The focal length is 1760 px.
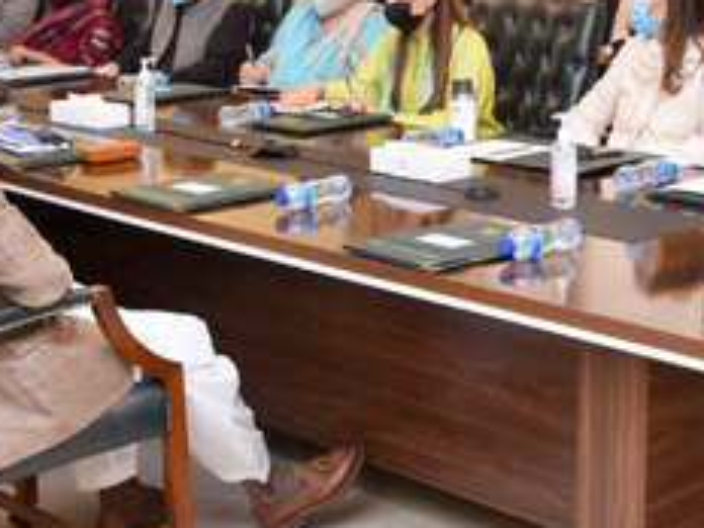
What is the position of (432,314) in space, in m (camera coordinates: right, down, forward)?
(0.17, 0.10, 3.66)

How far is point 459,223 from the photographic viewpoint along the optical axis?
11.5 feet

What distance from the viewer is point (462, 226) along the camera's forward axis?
3440 millimetres

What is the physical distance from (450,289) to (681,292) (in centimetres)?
39

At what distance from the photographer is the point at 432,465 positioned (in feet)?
12.3

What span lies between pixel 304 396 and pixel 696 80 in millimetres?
1359

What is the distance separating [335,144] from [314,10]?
4.40 feet

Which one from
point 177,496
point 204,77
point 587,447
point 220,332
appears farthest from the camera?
point 204,77

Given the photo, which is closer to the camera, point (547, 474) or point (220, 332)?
point (547, 474)

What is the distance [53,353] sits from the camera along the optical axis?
10.5 ft

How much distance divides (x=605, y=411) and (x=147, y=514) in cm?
127

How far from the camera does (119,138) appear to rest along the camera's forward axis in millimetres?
4699

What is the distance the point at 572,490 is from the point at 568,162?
669 millimetres

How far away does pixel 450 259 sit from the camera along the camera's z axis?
10.2 feet

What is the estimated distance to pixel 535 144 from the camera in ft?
14.5

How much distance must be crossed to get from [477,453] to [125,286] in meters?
1.40

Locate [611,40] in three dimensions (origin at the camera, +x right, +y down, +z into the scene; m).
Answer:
(0.96, -0.82, 6.42)

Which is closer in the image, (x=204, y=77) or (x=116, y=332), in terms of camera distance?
(x=116, y=332)

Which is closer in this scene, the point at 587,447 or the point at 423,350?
the point at 587,447

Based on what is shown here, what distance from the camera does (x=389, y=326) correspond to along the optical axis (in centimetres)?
377

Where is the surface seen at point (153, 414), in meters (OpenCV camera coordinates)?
(-0.37, 0.28, 3.37)

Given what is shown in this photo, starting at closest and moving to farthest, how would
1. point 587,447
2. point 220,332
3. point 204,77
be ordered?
point 587,447, point 220,332, point 204,77

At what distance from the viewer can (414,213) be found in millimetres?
3603
